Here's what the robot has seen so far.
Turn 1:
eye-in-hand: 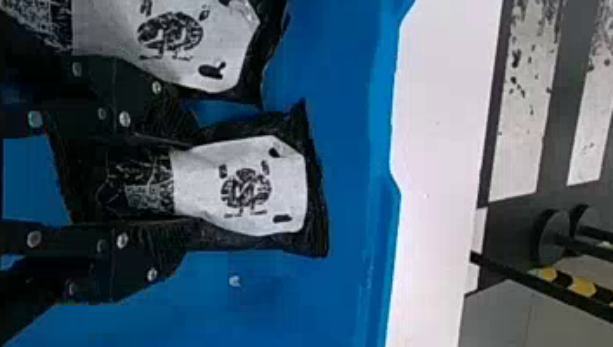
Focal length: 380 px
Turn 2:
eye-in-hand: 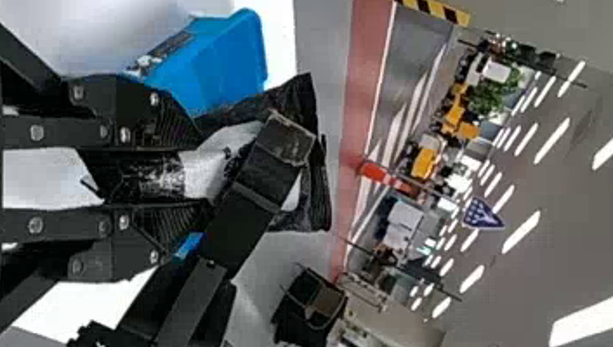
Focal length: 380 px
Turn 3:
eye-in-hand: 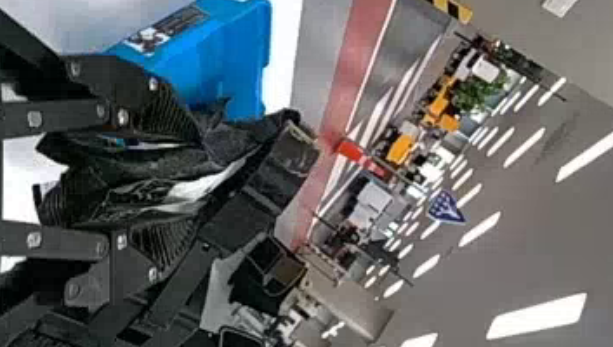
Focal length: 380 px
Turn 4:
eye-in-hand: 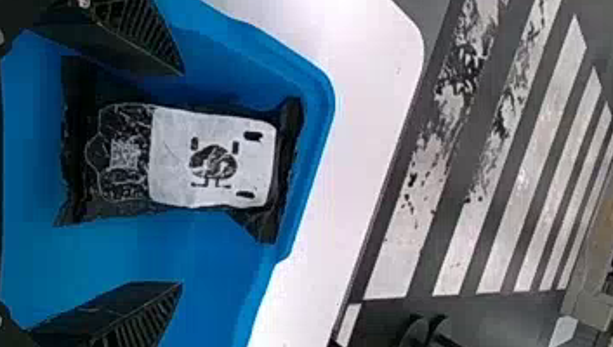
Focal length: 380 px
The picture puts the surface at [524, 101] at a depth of 253.4 cm.
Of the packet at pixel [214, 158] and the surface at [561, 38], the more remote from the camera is the surface at [561, 38].
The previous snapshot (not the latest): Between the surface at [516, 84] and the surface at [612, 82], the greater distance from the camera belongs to the surface at [516, 84].
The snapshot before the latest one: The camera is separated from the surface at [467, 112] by 950.0 cm.
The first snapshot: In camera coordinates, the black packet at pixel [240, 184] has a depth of 17.7 cm.
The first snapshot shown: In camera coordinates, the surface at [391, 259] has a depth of 19.0 cm.
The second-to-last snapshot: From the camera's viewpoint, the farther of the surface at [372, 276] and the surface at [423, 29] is the surface at [372, 276].
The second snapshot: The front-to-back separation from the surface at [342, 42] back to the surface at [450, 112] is 612.3 cm.
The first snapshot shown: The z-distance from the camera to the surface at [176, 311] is 21.5 cm.
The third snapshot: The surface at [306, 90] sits 311.3 cm from the camera.
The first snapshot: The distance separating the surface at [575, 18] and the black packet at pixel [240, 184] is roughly 218.8 cm.
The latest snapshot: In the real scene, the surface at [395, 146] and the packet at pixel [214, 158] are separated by 25.6 cm, point to point.
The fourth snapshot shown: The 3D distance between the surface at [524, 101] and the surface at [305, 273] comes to 271.1 cm.
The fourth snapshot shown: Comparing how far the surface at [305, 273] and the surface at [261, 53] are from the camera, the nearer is the surface at [261, 53].
